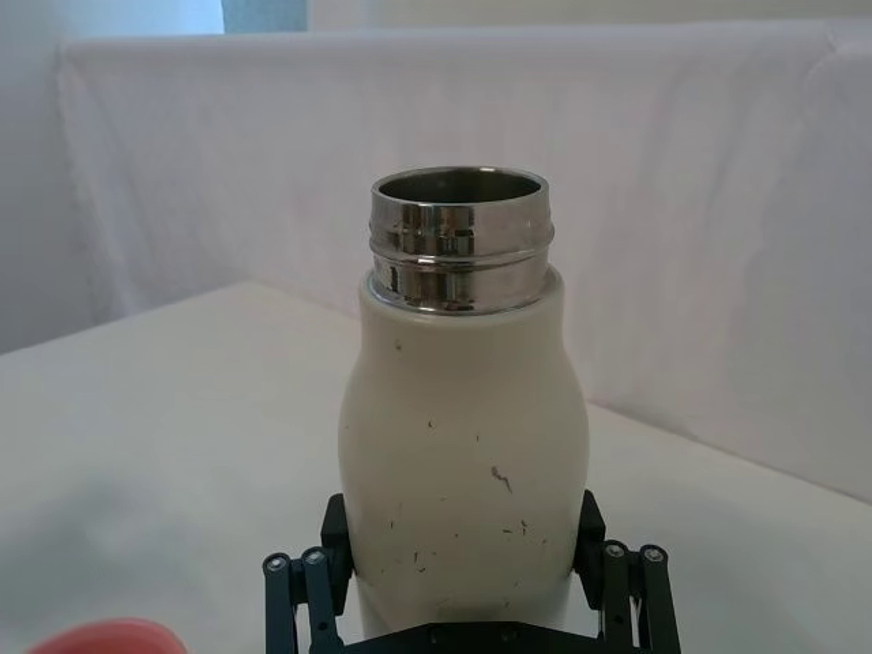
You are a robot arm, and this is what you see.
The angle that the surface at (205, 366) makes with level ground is 0 degrees.
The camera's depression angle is 24 degrees.
